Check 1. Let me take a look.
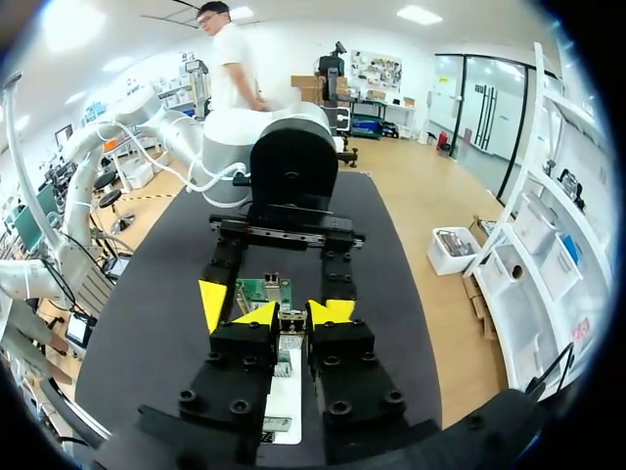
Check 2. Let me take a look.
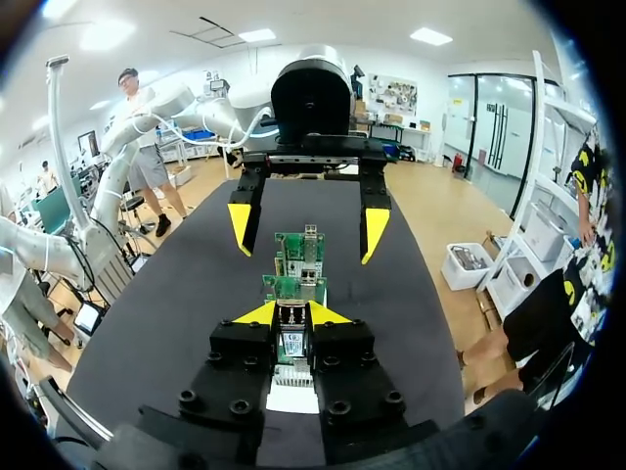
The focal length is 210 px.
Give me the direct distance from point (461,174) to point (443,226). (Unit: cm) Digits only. 237.7
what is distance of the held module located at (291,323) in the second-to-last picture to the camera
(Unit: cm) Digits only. 11.1
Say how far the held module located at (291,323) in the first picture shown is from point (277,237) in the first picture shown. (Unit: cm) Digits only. 8.0
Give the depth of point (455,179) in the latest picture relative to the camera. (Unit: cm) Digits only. 285.8
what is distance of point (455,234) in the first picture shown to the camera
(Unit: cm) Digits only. 125.1
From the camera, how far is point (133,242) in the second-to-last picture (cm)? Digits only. 153.6
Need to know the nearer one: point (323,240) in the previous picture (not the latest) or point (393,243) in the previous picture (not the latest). point (323,240) in the previous picture (not the latest)
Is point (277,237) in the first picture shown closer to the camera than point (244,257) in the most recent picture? yes
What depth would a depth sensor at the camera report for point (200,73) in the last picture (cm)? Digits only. 315.6
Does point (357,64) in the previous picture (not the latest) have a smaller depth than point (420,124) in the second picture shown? yes
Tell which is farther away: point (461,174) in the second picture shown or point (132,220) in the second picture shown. point (461,174) in the second picture shown
